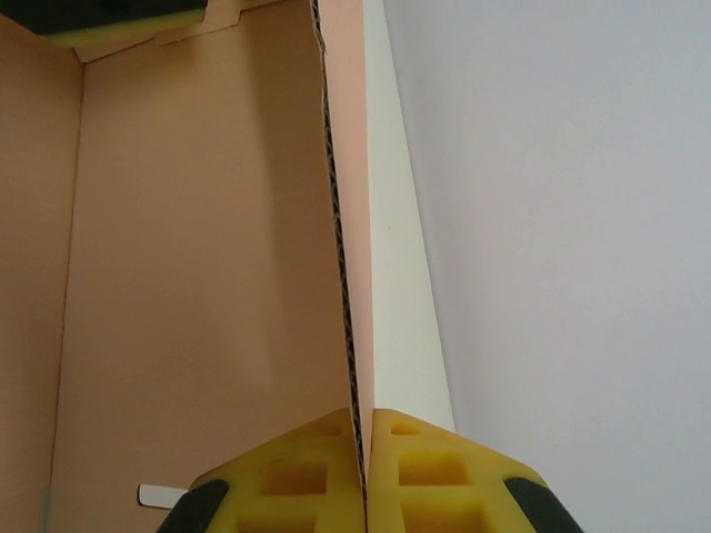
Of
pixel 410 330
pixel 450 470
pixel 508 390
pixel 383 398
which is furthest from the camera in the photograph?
pixel 508 390

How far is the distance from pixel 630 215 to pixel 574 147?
7.7 centimetres

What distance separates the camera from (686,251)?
365 millimetres

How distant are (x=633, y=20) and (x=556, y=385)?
0.333 metres

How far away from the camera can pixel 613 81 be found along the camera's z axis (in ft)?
1.177

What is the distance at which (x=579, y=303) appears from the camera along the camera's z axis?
16.18 inches

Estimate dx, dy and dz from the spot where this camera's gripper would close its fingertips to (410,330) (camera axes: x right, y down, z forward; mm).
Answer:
(46, 22, 294)

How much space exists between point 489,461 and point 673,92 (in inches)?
15.71

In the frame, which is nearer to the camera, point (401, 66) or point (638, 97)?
point (638, 97)

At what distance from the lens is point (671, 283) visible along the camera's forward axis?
374 mm

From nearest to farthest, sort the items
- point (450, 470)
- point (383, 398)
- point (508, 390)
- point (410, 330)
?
point (450, 470) < point (383, 398) < point (410, 330) < point (508, 390)

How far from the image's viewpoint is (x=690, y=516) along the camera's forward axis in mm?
409

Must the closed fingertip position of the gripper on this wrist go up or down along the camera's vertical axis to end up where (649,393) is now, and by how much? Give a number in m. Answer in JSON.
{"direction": "down", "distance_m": 0.084}

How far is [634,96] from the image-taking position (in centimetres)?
35.5

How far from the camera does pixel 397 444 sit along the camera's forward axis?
0.074m

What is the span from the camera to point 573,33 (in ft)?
1.188

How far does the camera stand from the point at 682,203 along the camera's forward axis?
0.358 meters

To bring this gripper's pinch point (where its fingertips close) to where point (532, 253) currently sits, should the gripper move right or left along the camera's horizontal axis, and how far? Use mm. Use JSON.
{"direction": "right", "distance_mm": 169}

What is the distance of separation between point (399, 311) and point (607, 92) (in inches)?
10.03

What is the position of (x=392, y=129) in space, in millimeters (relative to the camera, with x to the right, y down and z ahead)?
(32, -125, 398)

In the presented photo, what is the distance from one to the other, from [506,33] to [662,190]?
19.2cm

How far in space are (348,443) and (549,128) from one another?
391 millimetres

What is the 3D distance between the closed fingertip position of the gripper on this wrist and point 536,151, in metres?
0.374

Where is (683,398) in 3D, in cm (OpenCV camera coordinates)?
(29.5, 12.0, 38.9)

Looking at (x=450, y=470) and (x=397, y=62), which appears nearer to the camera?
(x=450, y=470)

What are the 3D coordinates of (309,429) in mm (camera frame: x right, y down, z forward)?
(-9, 31, 81)
